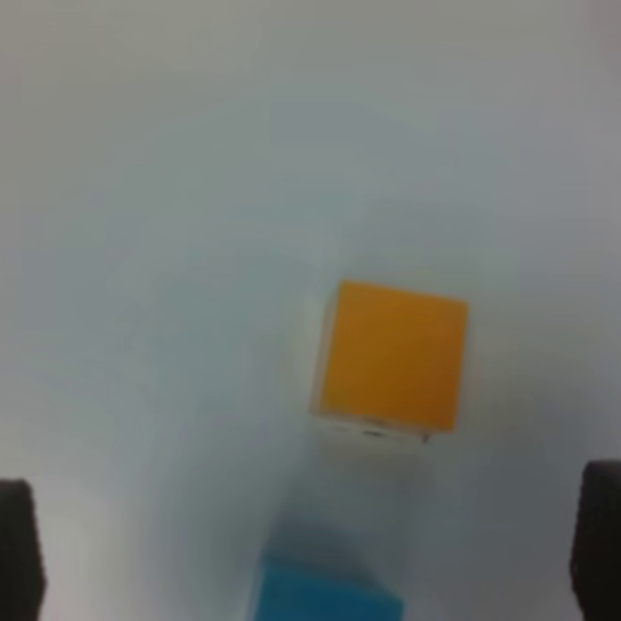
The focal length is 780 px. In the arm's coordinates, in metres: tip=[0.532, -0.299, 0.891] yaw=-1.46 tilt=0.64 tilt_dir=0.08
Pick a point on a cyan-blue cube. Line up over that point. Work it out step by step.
Cyan-blue cube: pixel (324, 598)
Spot straight below the gripper: (273, 513)
Gap right in the picture ≈ 0.013 m
Gap up in the picture ≈ -0.023 m
Picture right, in the arm's axes = (cos(yaw), sin(yaw)) = (cos(-1.46), sin(-1.46)) = (0.111, -0.994)
Picture up, in the arm's axes = (-sin(yaw), cos(yaw)) = (0.994, 0.111)
Move = gap right × picture right + gap up × picture up = 0.013 × (0.111, -0.994) + (-0.023) × (0.994, 0.111) = (-0.021, -0.015) m
Goal = tip + move = (0.532, -0.299) + (-0.021, -0.015) = (0.511, -0.314) m
Length of the move = √((-0.021)² + (-0.015)²) = 0.026 m
Lined up before moving (within 0.02 m)? 0.026 ≥ 0.02, so no
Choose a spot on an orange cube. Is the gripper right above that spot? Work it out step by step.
Orange cube: pixel (395, 356)
Spot straight below the gripper: (273, 513)
Gap right in the picture ≈ 0.036 m
Gap up in the picture ≈ 0.045 m
Picture right, in the arm's axes = (cos(yaw), sin(yaw)) = (cos(-1.46), sin(-1.46)) = (0.111, -0.994)
Picture up, in the arm's axes = (-sin(yaw), cos(yaw)) = (0.994, 0.111)
Move = gap right × picture right + gap up × picture up = 0.036 × (0.111, -0.994) + 0.045 × (0.994, 0.111) = (0.049, -0.031) m
Goal = tip + move = (0.532, -0.299) + (0.049, -0.031) = (0.581, -0.330) m
Length of the move = √(0.049² + (-0.031)²) = 0.058 m
Lined up (within 0.02 m)? 0.058 ≥ 0.02, so no
